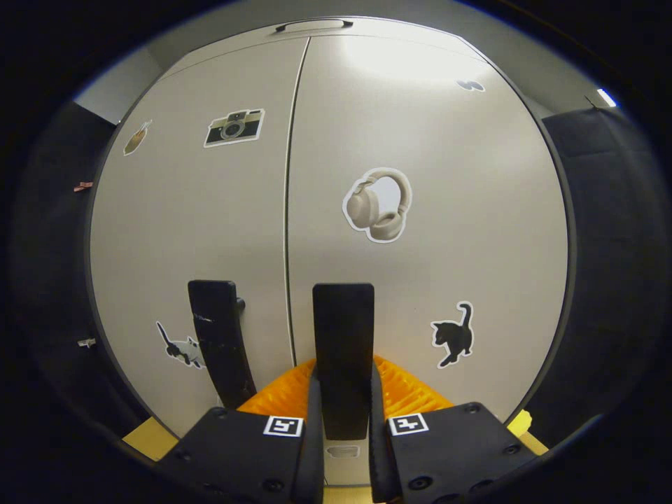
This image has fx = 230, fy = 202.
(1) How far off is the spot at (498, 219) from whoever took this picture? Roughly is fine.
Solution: 0.14 m
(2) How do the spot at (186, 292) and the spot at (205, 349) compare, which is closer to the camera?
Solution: the spot at (205, 349)
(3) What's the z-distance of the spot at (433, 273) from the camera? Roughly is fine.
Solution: 0.14 m
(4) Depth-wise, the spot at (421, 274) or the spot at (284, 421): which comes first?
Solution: the spot at (284, 421)
